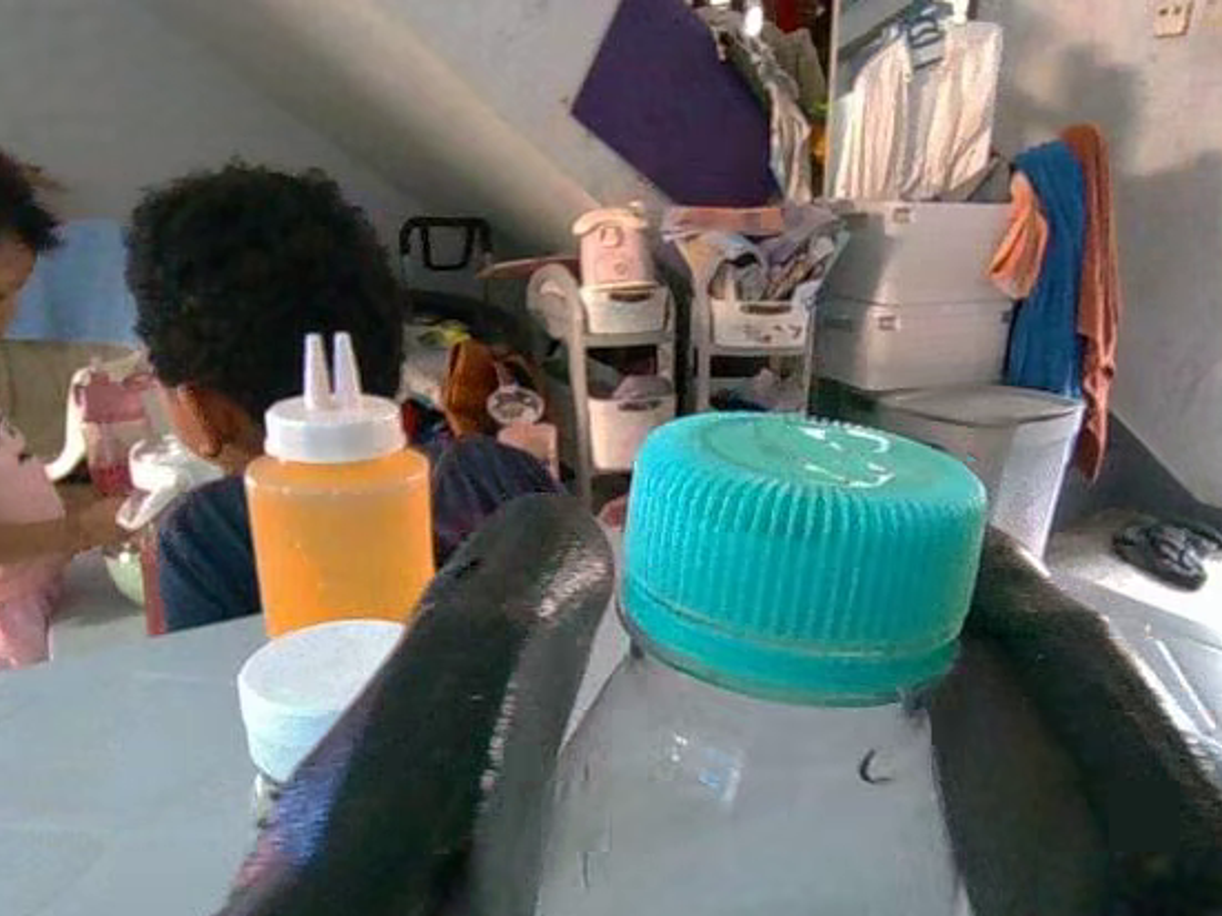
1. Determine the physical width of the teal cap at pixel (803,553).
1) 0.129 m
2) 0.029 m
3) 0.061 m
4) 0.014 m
2
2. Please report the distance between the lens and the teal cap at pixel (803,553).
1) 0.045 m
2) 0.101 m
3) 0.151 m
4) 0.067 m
4
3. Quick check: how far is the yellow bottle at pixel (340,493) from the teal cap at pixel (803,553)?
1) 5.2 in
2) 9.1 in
2
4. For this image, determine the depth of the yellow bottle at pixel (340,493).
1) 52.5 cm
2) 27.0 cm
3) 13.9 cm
2
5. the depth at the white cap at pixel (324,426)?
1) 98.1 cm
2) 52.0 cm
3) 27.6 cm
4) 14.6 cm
3
